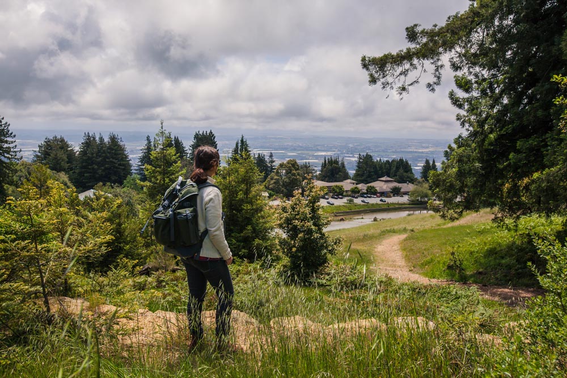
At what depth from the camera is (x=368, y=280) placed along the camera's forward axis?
3.83 meters

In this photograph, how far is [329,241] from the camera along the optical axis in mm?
10781

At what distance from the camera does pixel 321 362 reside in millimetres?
2225

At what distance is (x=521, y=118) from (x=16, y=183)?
4438 cm

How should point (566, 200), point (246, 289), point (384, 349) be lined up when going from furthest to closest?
point (566, 200), point (246, 289), point (384, 349)

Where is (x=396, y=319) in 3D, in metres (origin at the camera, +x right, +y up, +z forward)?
(0.90, -1.04, 2.53)

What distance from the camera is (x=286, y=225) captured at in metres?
11.1

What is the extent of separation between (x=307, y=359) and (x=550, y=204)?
8.45 m

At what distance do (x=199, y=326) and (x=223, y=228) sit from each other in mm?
960

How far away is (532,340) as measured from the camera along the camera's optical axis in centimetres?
207

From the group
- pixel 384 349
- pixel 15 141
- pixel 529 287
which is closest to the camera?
pixel 384 349

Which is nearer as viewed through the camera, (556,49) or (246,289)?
(246,289)

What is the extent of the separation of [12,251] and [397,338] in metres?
3.41

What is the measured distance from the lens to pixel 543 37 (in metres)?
8.14

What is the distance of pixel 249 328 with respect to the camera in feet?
10.2

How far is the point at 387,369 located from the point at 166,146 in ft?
57.1

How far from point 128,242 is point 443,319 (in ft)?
37.7

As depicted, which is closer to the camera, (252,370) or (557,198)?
(252,370)

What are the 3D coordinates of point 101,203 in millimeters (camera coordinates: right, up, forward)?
(-6242, -487, 10891)

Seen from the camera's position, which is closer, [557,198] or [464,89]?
[557,198]

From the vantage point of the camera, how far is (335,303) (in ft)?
9.28

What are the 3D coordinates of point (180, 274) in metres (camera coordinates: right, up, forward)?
(-2.57, -2.13, 7.87)

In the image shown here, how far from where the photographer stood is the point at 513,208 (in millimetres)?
11117
